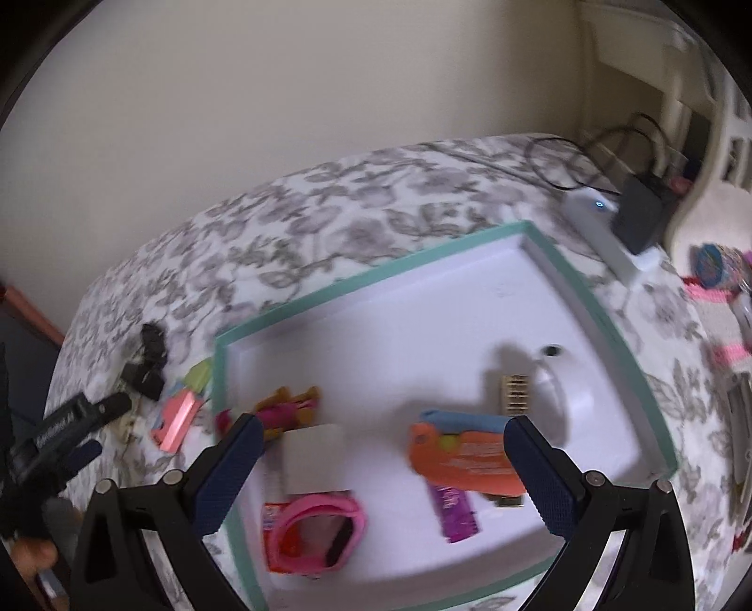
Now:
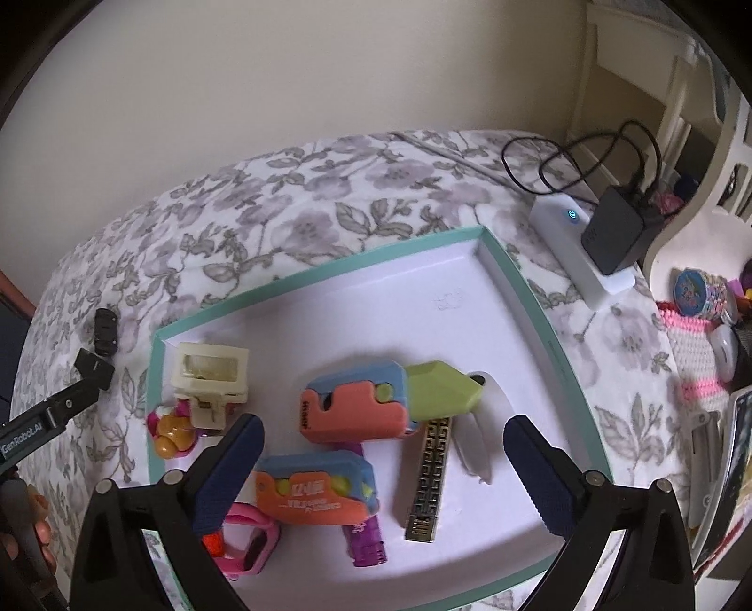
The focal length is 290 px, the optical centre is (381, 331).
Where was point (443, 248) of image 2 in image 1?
[494, 242]
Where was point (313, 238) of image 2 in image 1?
[369, 242]
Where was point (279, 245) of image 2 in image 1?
[335, 251]
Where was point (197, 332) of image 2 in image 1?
[258, 337]
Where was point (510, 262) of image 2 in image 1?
[555, 250]
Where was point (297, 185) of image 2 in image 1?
[342, 196]
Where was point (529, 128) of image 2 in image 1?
[546, 129]
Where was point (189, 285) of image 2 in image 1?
[245, 293]
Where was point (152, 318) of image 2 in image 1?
[205, 328]
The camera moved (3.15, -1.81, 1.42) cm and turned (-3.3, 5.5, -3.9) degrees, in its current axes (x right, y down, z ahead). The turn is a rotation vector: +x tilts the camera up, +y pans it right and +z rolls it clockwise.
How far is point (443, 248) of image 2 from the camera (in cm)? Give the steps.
Same point in image 1: (494, 242)
Lens distortion: too large to triangulate
Estimated depth ~ 21.2 cm
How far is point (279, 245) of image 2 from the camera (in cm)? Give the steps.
Same point in image 1: (335, 251)
Lens distortion: too large to triangulate
Estimated depth ~ 25.4 cm
